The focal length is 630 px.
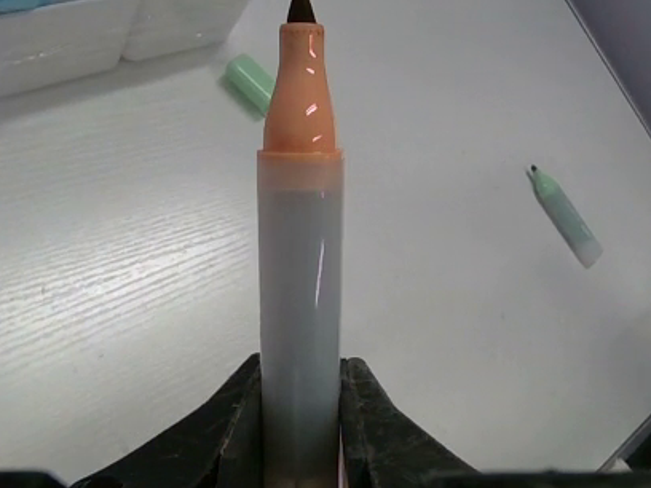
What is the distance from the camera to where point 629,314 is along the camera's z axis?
57.2cm

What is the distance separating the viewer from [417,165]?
1.695 feet

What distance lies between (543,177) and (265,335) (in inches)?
20.50

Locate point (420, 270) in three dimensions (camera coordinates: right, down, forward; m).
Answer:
(0.072, 0.020, 0.470)

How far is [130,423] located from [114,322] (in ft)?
0.186

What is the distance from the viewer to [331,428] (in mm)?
94

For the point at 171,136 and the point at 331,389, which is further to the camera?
the point at 171,136

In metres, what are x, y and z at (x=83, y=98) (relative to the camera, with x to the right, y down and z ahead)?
(-0.150, -0.090, 0.396)

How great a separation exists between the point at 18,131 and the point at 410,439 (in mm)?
348

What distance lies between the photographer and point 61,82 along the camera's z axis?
39.3 cm

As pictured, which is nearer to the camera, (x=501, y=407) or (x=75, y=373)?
(x=75, y=373)

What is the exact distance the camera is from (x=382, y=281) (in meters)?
0.449

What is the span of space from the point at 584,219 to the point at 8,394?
51.0 cm

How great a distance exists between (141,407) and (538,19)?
603 millimetres

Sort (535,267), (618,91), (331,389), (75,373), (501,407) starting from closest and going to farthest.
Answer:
(331,389) < (75,373) < (501,407) < (535,267) < (618,91)

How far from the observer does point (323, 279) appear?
10.5 cm

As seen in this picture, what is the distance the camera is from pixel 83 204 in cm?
36.6

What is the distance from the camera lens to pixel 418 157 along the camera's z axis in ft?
1.707

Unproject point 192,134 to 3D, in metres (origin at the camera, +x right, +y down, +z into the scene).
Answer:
(-0.088, -0.072, 0.423)

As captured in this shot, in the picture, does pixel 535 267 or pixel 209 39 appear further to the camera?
pixel 535 267

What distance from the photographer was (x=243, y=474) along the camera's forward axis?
0.076 metres

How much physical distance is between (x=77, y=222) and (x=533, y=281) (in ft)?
1.186

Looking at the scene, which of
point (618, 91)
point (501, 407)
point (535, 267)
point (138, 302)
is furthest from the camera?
point (618, 91)
